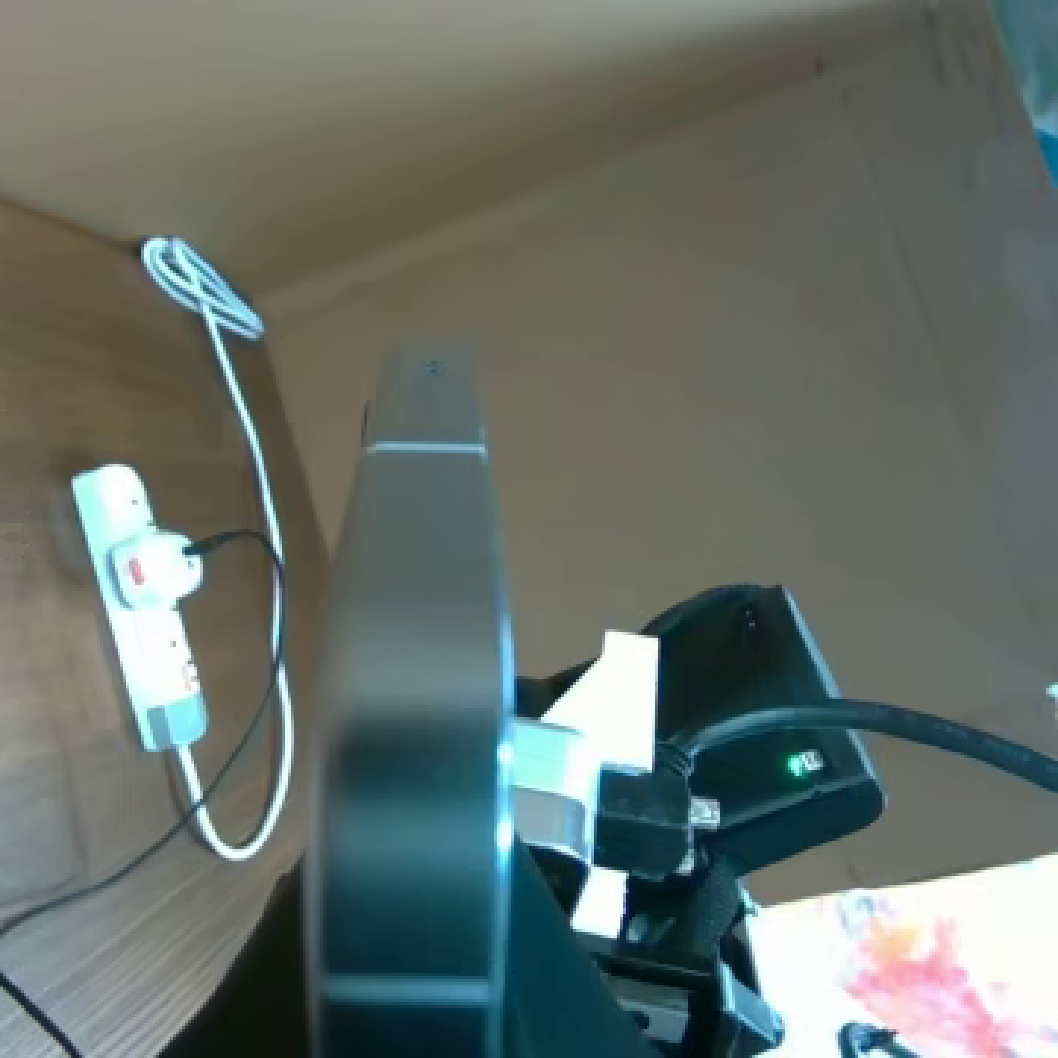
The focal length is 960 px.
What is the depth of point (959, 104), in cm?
86.6
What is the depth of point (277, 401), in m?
1.049
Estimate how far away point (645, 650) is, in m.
0.184
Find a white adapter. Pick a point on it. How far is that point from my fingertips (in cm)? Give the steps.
Where the fingertips would meet: pixel (415, 867), depth ≈ 9.5 cm
White adapter: pixel (145, 568), depth ≈ 63.8 cm
Ahead = object depth − fingertip depth = 63.8 − 9.5 = 54.3 cm
Right of the fingertips ≈ -18.6 cm
Down from the fingertips ≈ -0.8 cm
Total distance = √(ahead² + right² + down²) = √(54.3² + (-18.6)² + (-0.8)²) = 57.4 cm
